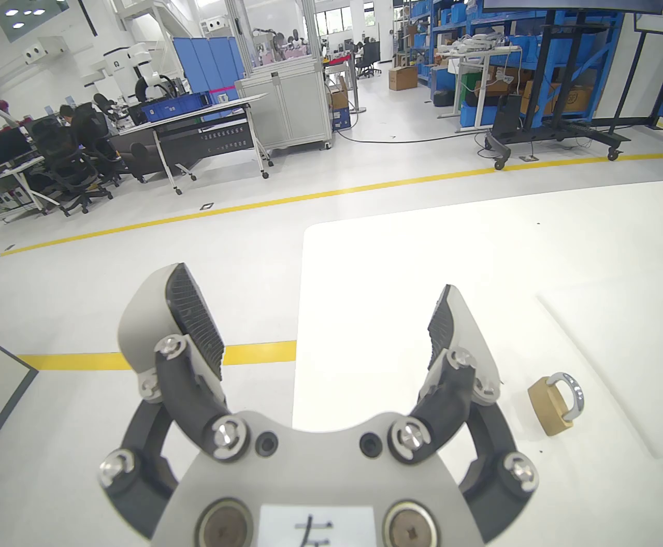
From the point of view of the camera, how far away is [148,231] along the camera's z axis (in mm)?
2196

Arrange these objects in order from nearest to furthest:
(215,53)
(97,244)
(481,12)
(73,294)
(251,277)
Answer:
1. (251,277)
2. (73,294)
3. (97,244)
4. (481,12)
5. (215,53)

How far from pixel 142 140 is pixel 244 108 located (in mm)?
1494

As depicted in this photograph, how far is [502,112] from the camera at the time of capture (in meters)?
2.006

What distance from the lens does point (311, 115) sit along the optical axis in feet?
9.382

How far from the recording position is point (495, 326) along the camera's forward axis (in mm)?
295

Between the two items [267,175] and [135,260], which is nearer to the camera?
[135,260]

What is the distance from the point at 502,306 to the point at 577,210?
0.949 feet

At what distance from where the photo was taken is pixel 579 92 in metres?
2.104

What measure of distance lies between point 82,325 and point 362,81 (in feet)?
22.407

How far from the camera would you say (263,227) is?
1.882 meters

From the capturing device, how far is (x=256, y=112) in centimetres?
280.4

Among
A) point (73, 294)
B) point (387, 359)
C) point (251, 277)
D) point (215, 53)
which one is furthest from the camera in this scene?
point (215, 53)

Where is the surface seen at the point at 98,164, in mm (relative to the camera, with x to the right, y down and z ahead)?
(-3095, -1504, 3227)

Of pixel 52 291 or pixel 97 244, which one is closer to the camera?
pixel 52 291

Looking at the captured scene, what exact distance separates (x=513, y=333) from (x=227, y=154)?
3.887m

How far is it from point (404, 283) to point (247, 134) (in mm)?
2671

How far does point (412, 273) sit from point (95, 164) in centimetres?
456.0

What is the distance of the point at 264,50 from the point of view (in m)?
2.882

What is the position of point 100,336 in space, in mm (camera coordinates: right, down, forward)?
(-1283, 363, 1366)

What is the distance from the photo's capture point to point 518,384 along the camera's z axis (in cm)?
24.7

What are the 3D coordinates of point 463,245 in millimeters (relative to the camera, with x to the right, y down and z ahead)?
(228, -45, 395)

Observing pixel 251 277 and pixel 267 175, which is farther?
pixel 267 175
